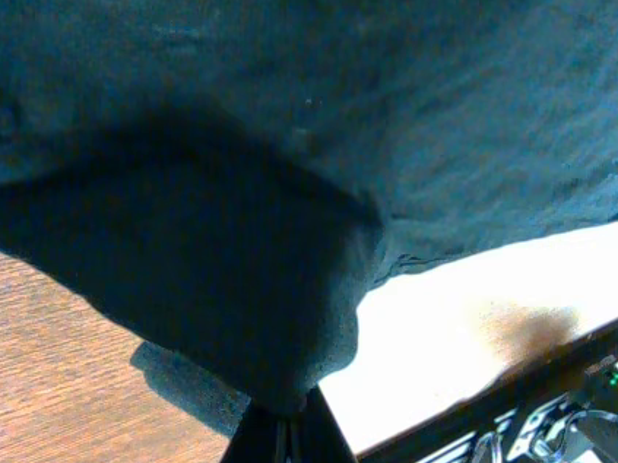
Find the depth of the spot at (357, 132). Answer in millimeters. Close to 175 mm.
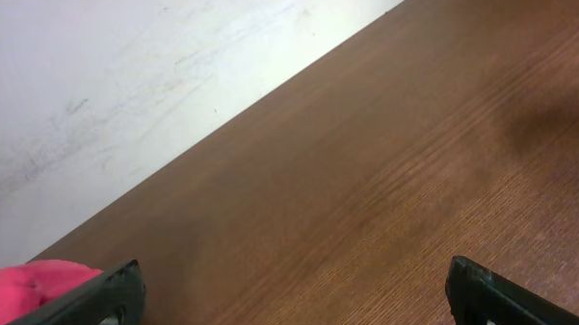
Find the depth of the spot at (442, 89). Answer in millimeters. Close to 409 mm.
